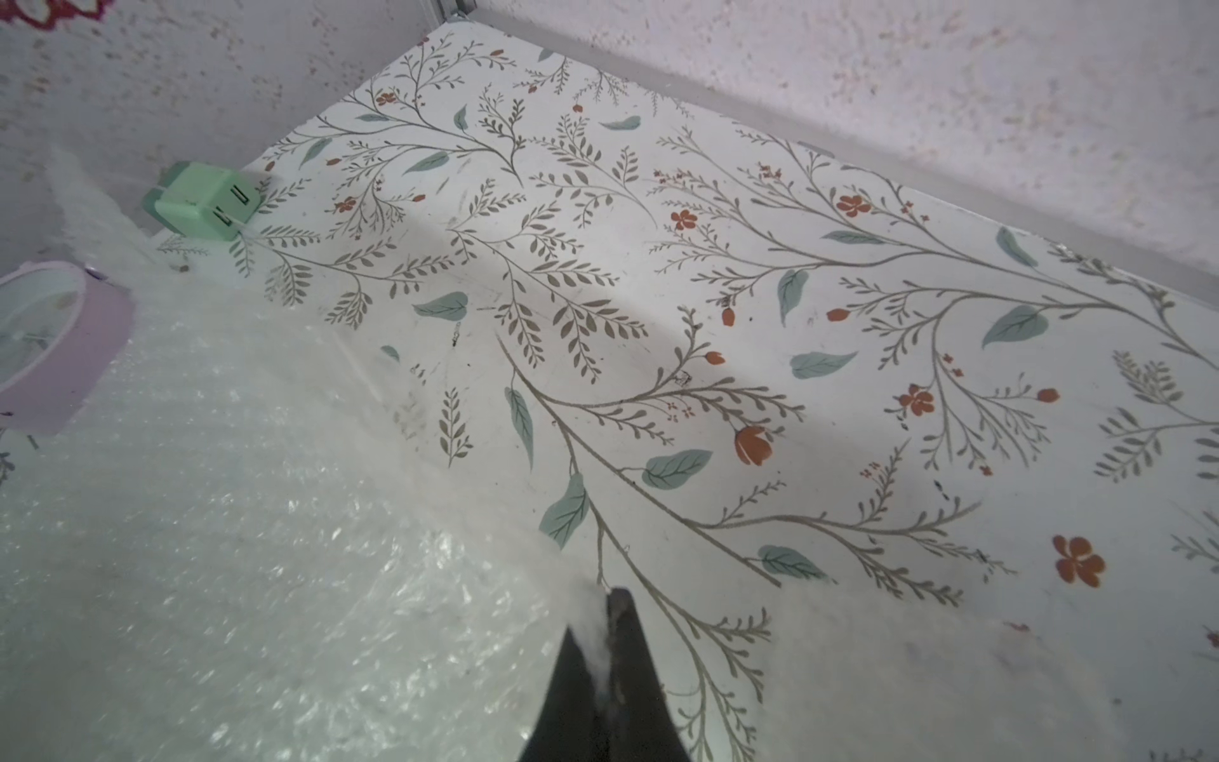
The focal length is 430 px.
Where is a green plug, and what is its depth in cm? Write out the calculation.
Pixel: (202, 202)
Endpoints: (176, 233), (227, 169)
Apparent span = √((227 − 176)² + (233 − 169)²) = 82 px
Actual span ≈ 5.1 cm
Depth = focal length × actual span / apparent span = 430 × 5.1 / 82 = 26.7 cm
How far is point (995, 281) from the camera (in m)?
0.209
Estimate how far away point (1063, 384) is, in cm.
18.4
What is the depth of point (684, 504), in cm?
17.9
